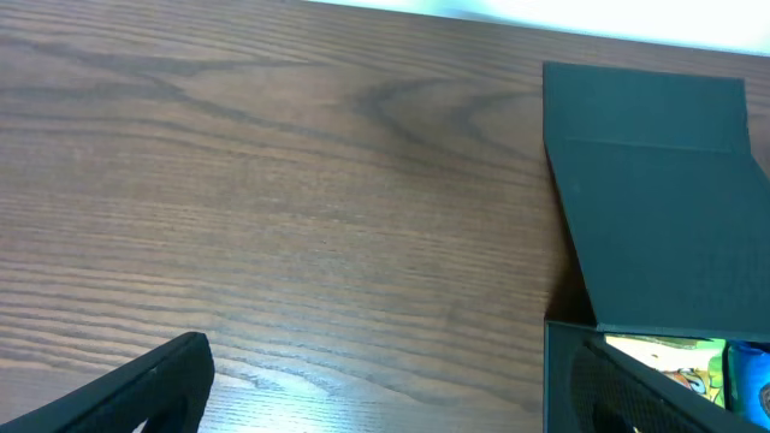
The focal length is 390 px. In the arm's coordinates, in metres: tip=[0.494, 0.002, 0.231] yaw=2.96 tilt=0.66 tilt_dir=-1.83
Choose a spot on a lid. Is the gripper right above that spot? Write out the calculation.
Lid: pixel (664, 187)
Spot straight below the gripper: (369, 313)
Error right in the picture ≈ 0.254 m
Error up in the picture ≈ 0.109 m
Picture right, in the arm's axes = (cos(yaw), sin(yaw)) = (cos(2.96), sin(2.96)) = (-0.984, 0.181)
Picture up, in the arm's axes = (-sin(yaw), cos(yaw)) = (-0.181, -0.984)
Move = error right × picture right + error up × picture up = 0.254 × (-0.984, 0.181) + 0.109 × (-0.181, -0.984) = (-0.270, -0.061) m
New position = tip + move = (0.494, 0.002) + (-0.270, -0.061) = (0.224, -0.059) m
Distance to move = √((-0.270)² + (-0.061)²) = 0.277 m
Lined up (within 0.02 m)? 0.277 ≥ 0.02, so no
